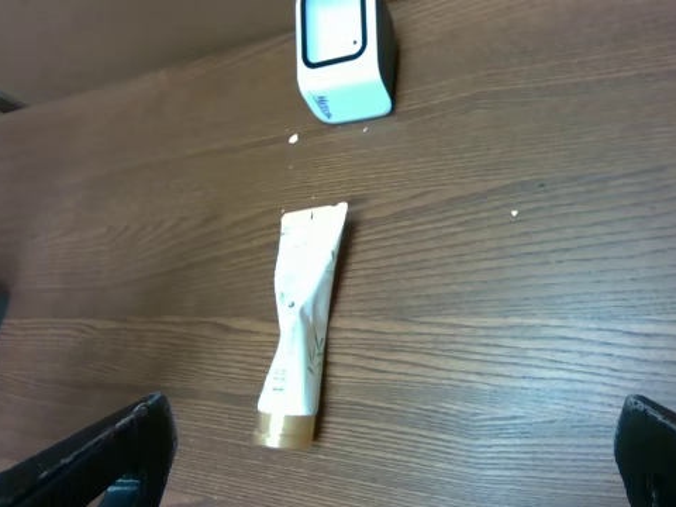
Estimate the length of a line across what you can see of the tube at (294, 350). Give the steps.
Physical size ~ 21.9 cm
Opposite edges: (280, 447), (315, 208)
Size in pixels = sqrt((315 - 280)**2 + (447 - 208)**2) = 242 px
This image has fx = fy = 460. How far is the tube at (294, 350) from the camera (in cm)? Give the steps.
Depth = focal length * physical size / size in pixels = 460 * 21.9 / 242 = 41.6 cm
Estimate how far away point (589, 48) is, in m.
0.413
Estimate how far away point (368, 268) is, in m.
0.422
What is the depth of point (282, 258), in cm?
43.6
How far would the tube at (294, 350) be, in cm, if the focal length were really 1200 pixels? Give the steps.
Depth = focal length * physical size / size in pixels = 1200 * 21.9 / 242 = 108.6 cm
